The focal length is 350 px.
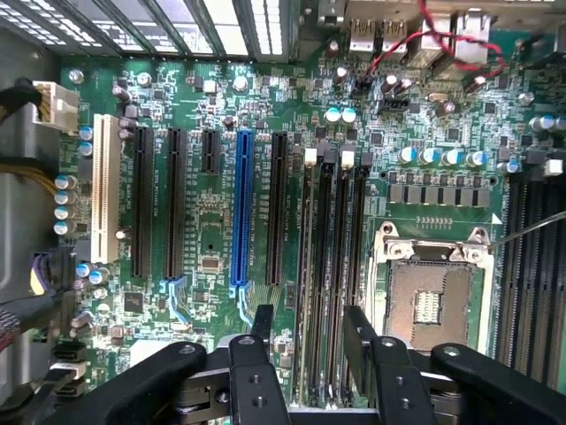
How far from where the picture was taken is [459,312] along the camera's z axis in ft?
0.697

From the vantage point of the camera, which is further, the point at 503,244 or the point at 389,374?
the point at 503,244

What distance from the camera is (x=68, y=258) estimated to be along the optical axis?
8.15 inches

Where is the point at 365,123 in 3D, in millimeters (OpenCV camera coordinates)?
(50, -56, 209)

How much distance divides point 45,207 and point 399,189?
0.213 meters

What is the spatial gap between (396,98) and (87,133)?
0.596ft

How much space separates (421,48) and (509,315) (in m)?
0.165

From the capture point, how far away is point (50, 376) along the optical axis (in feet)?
0.674

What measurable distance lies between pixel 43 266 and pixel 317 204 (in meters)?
0.156

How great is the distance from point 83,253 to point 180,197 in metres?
0.069

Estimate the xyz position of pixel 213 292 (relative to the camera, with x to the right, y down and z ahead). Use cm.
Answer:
(-4.3, 4.7, 21.7)

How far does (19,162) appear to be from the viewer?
0.184m

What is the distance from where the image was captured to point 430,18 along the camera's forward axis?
0.580ft

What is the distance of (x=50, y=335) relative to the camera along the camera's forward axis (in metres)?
0.195

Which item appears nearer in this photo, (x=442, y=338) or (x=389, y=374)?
(x=389, y=374)

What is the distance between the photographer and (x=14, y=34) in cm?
18.3

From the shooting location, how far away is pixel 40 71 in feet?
0.662

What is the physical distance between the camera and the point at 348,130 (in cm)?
20.9

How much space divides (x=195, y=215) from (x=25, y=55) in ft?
0.422

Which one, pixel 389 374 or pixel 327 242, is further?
pixel 327 242

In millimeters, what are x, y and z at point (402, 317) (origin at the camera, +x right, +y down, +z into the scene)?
(74, 62, 213)
